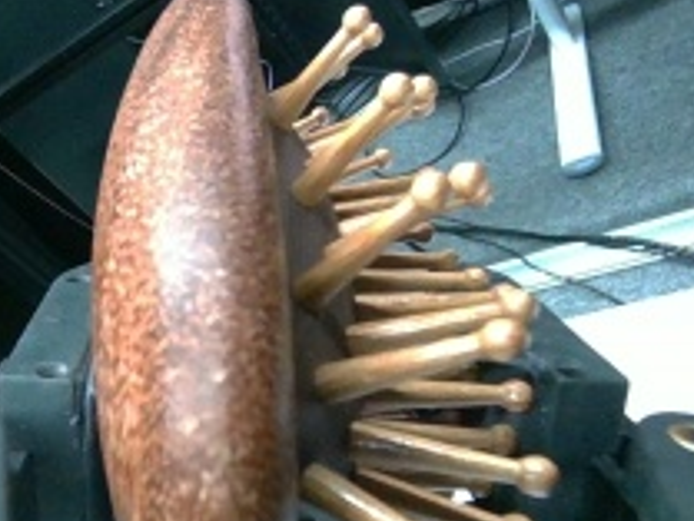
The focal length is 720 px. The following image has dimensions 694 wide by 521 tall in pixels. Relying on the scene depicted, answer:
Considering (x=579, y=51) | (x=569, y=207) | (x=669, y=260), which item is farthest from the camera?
(x=579, y=51)

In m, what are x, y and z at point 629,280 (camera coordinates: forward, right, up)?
(1.162, 0.409, -0.031)

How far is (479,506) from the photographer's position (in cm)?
8.6

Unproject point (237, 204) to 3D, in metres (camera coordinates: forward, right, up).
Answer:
(0.066, -0.010, 0.005)

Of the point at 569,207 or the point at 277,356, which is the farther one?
the point at 569,207

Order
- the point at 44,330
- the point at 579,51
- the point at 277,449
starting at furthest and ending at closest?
the point at 579,51 → the point at 44,330 → the point at 277,449

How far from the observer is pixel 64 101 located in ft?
4.399

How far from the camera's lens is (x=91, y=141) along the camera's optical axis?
4.606 feet

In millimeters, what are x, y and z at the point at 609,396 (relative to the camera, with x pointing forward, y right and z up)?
(83, 28, -15)

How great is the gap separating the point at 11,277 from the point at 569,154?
106.9 cm

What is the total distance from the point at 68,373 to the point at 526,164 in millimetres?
1420

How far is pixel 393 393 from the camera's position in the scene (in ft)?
0.276

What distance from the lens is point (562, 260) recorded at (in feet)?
4.082

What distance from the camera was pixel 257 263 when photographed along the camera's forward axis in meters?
0.064

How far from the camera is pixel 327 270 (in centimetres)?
7.9

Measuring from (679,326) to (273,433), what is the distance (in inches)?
14.03

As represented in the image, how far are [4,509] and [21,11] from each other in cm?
142.7

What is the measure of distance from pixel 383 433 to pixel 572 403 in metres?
0.020

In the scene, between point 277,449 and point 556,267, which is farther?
point 556,267

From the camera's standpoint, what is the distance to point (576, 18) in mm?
1620

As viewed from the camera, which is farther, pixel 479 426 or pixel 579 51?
pixel 579 51

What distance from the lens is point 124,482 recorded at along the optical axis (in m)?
0.061

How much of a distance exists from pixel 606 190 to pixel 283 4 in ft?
3.014
